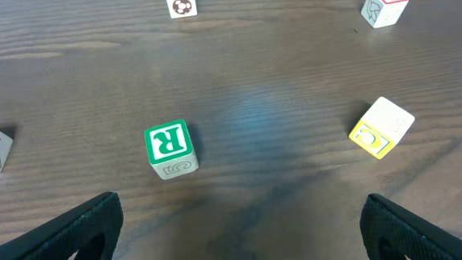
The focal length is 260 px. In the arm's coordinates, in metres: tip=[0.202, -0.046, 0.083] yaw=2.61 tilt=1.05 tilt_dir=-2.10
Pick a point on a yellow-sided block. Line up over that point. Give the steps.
Yellow-sided block: at (369, 138)
Spot straight below the gripper: (238, 246)
Error right in the image: about 0.100 m
Error up in the image: about 0.072 m
Image right, in the arm's axes = (cos(yaw), sin(yaw)) = (cos(2.61), sin(2.61)) = (-0.862, 0.507)
Image up, in the arm's axes = (-sin(yaw), cos(yaw)) = (-0.507, -0.862)
Move = error right * image right + error up * image up = 0.100 * (-0.862, 0.507) + 0.072 * (-0.507, -0.862) = (-0.123, -0.011) m
New position = tip + move = (0.202, -0.046) + (-0.123, -0.011) = (0.079, -0.057) m
Distance to move = sqrt((-0.123)^2 + (-0.011)^2) = 0.123 m
Lined up before moving (within 0.02 m)? 0.123 >= 0.02, so no
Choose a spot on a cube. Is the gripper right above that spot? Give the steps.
Cube: at (387, 1)
Spot straight below the gripper: (238, 246)
Error right in the image: about 0.154 m
Error up in the image: about 0.225 m
Image right, in the arm's axes = (cos(yaw), sin(yaw)) = (cos(2.61), sin(2.61)) = (-0.862, 0.507)
Image up, in the arm's axes = (-sin(yaw), cos(yaw)) = (-0.507, -0.862)
Move = error right * image right + error up * image up = 0.154 * (-0.862, 0.507) + 0.225 * (-0.507, -0.862) = (-0.247, -0.116) m
New position = tip + move = (0.202, -0.046) + (-0.247, -0.116) = (-0.045, -0.162) m
Distance to move = sqrt((-0.247)^2 + (-0.116)^2) = 0.273 m
Lined up (within 0.02 m)? 0.273 >= 0.02, so no
